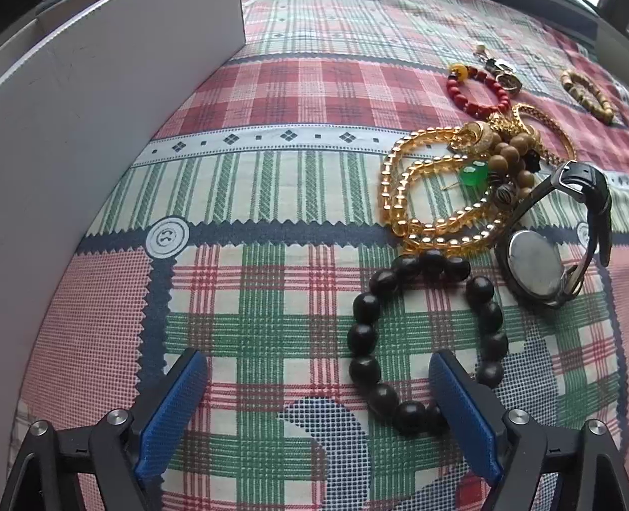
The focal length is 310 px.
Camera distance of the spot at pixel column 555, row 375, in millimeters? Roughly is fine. Approximately 105mm.
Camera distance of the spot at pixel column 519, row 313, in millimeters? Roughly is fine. Approximately 120mm.
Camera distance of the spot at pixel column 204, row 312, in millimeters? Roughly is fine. Approximately 119mm.
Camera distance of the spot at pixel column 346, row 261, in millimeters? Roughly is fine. Approximately 131mm.
